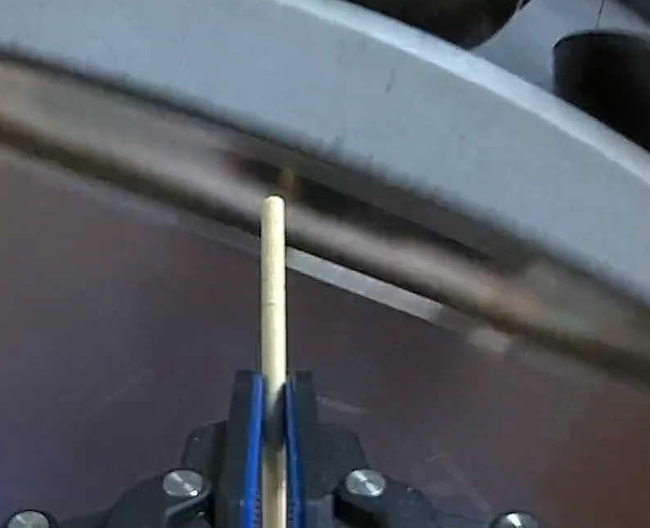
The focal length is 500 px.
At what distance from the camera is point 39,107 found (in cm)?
15.1

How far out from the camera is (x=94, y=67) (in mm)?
142

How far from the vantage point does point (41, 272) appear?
0.17 meters

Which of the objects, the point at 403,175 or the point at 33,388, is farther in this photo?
the point at 33,388

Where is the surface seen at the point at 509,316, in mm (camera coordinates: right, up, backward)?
(68, -19, -175)

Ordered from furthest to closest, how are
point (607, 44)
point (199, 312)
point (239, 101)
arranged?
point (607, 44), point (199, 312), point (239, 101)

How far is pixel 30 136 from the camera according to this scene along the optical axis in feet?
0.51

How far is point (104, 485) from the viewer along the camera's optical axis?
0.20 meters

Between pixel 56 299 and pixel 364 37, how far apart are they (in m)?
0.14

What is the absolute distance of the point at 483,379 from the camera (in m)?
0.18

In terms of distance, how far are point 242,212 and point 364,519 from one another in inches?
4.44

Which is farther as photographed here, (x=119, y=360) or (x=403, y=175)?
(x=119, y=360)

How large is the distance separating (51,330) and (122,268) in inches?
1.70

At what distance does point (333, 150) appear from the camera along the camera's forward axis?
0.500 ft

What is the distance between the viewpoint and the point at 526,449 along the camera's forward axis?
0.19 metres

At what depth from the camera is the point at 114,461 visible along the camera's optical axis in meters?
0.19

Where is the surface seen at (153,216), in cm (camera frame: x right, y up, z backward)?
(-5.8, 1.6, -16.3)

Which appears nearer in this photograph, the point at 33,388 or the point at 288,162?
the point at 288,162

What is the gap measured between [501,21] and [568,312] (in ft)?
1.14

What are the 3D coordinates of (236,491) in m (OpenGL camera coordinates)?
(-0.014, -0.038, -0.076)

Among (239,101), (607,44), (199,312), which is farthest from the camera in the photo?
(607,44)

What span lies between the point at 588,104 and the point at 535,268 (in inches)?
15.76
